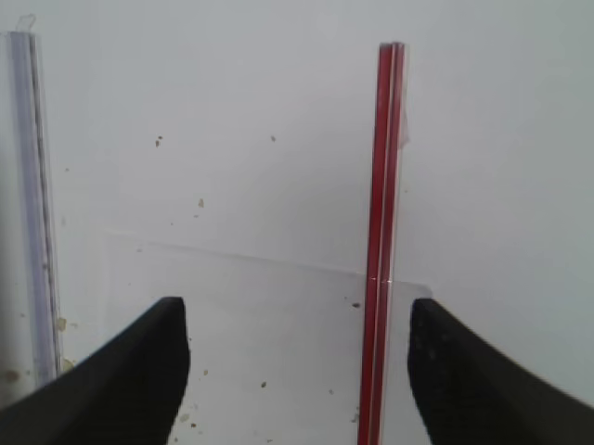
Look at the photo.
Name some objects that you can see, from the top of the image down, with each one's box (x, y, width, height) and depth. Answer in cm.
- transparent plastic sheet: [0, 32, 58, 356]; 22.6 cm
- clear plastic strip: [7, 32, 51, 355]; 21.0 cm
- red plastic strip: [357, 44, 36, 401]; 19.3 cm
- red plastic strip: [370, 44, 35, 401]; 19.8 cm
- transparent plastic sheet: [97, 233, 268, 212]; 22.2 cm

